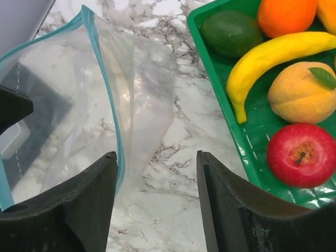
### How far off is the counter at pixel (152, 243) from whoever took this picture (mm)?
374 millimeters

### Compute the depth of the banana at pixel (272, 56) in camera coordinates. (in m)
0.320 meters

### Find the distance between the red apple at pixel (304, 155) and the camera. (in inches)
11.2 inches

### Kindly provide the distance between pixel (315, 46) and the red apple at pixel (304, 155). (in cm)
14.1 centimeters

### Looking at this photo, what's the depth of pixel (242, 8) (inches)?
15.0 inches

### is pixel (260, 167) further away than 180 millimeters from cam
yes

